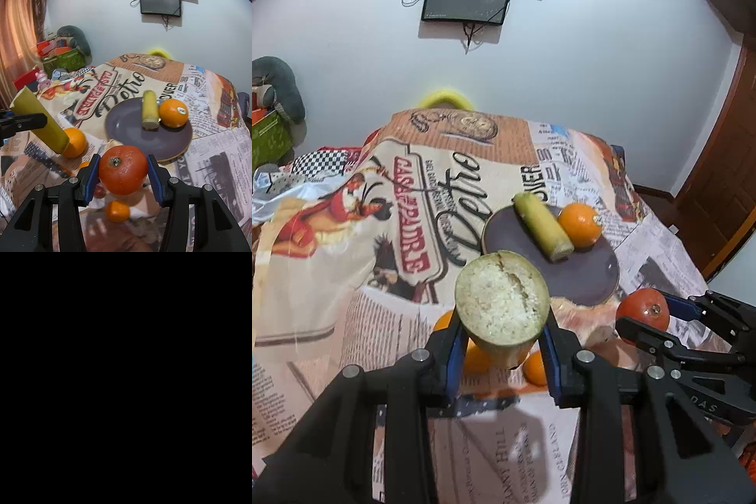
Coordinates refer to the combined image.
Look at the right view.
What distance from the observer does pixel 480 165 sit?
1.488 feet

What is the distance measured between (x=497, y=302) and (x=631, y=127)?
1.79 m

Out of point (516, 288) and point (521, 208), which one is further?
point (521, 208)

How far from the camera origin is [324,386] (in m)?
0.16

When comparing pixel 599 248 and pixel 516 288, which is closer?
pixel 516 288

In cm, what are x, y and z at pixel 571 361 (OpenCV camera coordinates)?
(2.4, 3.9, 7.7)

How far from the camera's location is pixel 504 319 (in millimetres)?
89

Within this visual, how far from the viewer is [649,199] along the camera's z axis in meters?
1.83

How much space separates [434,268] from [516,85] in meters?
1.25

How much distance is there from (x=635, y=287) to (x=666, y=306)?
0.18 metres

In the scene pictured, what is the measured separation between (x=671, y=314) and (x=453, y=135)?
1.644 feet

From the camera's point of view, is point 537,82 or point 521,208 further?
point 537,82

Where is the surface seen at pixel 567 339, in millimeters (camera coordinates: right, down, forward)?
(25, 35, 88)

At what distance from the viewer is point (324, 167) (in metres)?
0.58

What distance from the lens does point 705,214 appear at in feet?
4.86

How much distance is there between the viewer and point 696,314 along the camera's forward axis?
0.15 meters

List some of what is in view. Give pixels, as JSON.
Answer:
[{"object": "wooden door", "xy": [744, 163]}]

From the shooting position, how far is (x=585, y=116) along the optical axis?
49.79 inches
